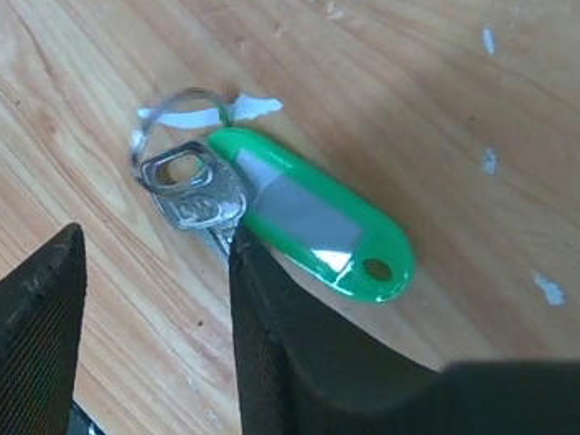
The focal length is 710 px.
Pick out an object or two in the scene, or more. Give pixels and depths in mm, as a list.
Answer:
- green key (312,229): 143 mm

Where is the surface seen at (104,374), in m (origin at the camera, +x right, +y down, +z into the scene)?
(-0.053, 0.045, 0.201)

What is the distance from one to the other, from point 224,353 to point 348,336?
91 millimetres

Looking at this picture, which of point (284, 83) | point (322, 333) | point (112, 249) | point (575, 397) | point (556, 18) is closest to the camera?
point (575, 397)

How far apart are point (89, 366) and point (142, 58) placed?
0.100m

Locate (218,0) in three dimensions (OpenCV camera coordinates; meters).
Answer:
(-0.014, -0.041, 0.131)

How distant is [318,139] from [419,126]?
0.019 meters

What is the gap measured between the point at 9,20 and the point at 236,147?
6.3 centimetres

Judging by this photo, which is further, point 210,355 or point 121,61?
point 210,355

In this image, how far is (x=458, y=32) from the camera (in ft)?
0.387

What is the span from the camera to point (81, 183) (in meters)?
0.168

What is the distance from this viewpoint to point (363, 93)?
0.129m

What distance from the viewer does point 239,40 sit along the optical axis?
0.133 meters

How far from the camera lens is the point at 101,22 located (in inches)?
5.63

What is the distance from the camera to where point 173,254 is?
0.549 ft

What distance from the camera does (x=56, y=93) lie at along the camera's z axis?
15.8 cm

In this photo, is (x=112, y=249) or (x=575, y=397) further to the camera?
(x=112, y=249)

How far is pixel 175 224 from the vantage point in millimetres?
160
